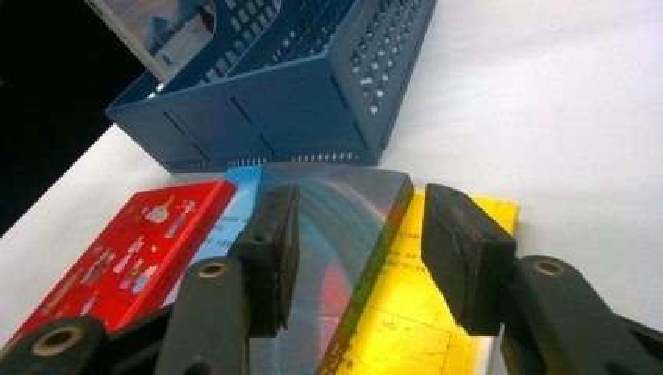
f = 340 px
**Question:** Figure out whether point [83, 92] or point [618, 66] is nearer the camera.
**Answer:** Point [618, 66]

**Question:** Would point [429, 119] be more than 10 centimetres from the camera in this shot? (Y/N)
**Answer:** Y

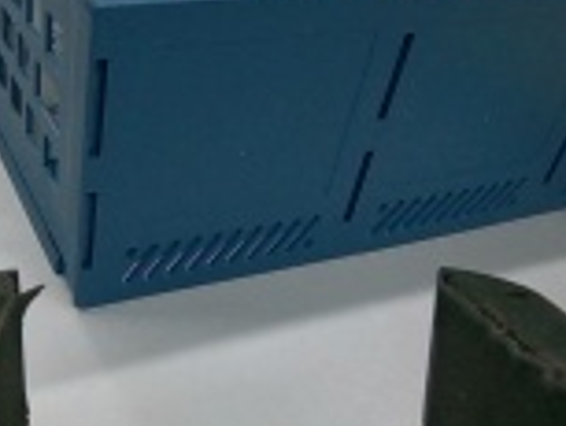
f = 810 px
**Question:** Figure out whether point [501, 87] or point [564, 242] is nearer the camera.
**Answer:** Point [501, 87]

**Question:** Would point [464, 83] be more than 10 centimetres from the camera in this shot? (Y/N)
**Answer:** Y

